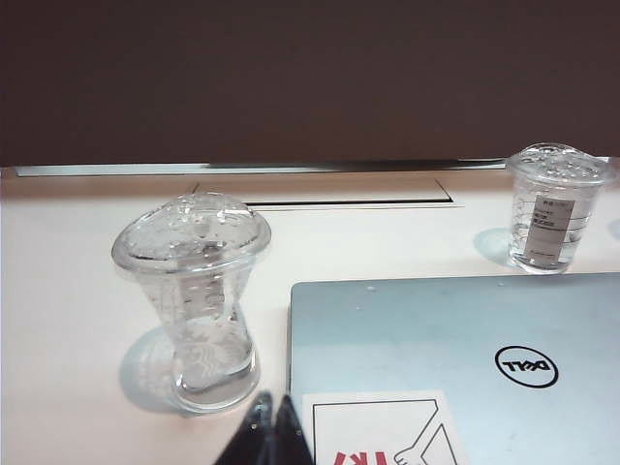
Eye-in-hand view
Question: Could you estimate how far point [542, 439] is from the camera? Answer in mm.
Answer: 254

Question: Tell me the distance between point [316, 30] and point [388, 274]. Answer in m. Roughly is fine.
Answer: 0.38

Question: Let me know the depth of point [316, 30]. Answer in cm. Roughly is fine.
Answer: 62

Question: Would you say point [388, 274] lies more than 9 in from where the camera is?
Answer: yes

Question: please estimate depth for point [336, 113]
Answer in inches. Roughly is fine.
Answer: 27

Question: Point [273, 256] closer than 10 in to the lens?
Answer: no

